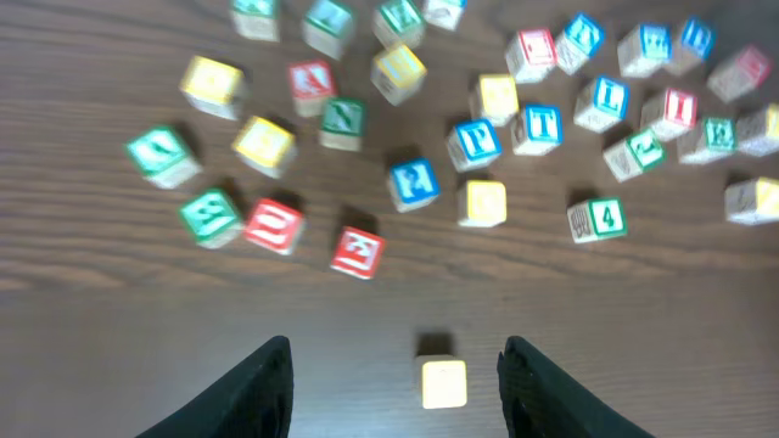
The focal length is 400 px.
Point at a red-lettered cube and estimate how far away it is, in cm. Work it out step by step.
Pixel: (312, 84)
Endpoints: (307, 62), (319, 114)
Span in the image = √((319 − 307)² + (114 − 62)²) = 53 px
Actual span ≈ 4.0 cm
Distance from the camera = focal length × actual span ÷ span in the image = 400 × 4.0 ÷ 53 = 30.2 cm
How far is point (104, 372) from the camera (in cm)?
27.0
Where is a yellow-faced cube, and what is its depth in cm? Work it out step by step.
Pixel: (263, 145)
Endpoints: (241, 132), (290, 161)
Span in the image = √((290 − 241)² + (161 − 132)²) = 57 px
Actual span ≈ 4.1 cm
Distance from the camera = focal length × actual span ÷ span in the image = 400 × 4.1 ÷ 57 = 28.8 cm
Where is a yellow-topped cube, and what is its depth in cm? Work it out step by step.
Pixel: (482, 194)
Endpoints: (482, 226), (484, 180)
Span in the image = √((484 − 482)² + (226 − 180)²) = 46 px
Actual span ≈ 3.6 cm
Distance from the camera = focal length × actual span ÷ span in the image = 400 × 3.6 ÷ 46 = 31.3 cm
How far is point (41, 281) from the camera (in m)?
0.275
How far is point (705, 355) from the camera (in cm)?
33.6
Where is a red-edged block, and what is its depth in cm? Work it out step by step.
Pixel: (360, 245)
Endpoints: (337, 246), (378, 260)
Span in the image = √((378 − 337)² + (260 − 246)²) = 43 px
Actual span ≈ 3.1 cm
Distance from the camera = focal length × actual span ÷ span in the image = 400 × 3.1 ÷ 43 = 28.8 cm
